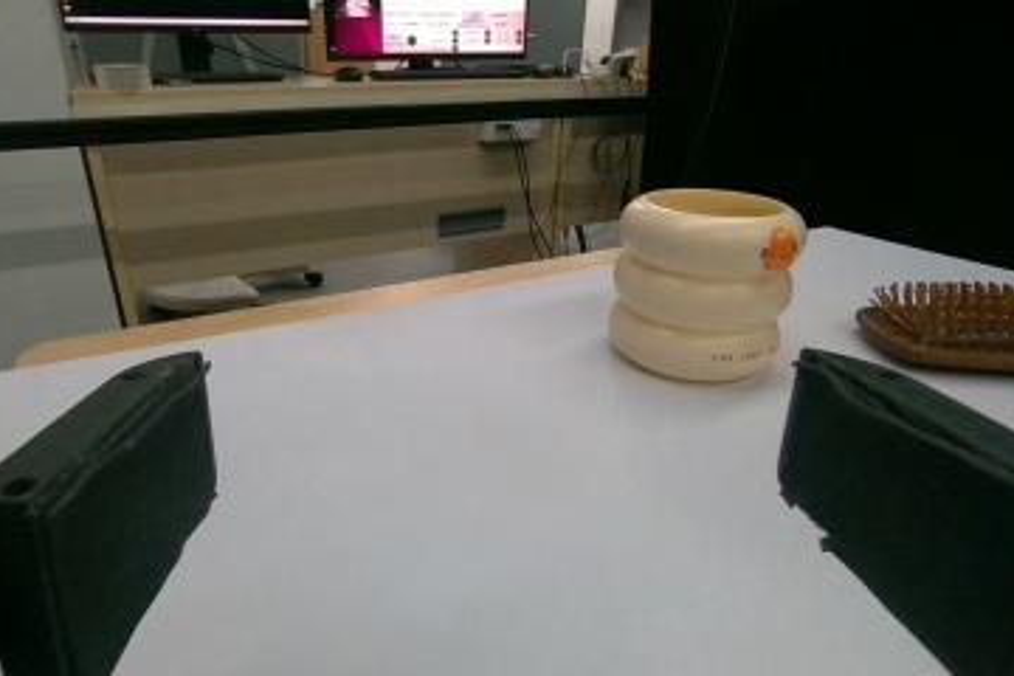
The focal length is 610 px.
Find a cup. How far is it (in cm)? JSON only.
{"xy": [702, 285], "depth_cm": 33.8}
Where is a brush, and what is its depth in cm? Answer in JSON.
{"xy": [950, 325], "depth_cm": 37.9}
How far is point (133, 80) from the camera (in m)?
1.233
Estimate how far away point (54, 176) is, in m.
1.210
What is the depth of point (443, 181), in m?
1.604
